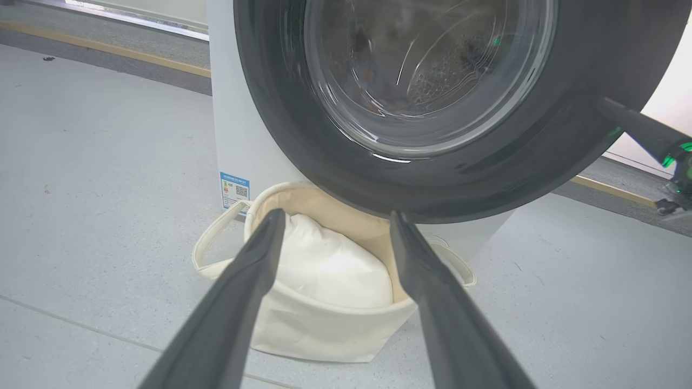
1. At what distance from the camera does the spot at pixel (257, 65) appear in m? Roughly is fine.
0.39
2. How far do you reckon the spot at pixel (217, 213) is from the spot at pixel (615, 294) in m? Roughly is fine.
1.17
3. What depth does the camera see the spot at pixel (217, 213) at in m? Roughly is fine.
0.69
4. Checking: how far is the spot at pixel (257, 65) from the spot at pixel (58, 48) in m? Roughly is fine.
1.53
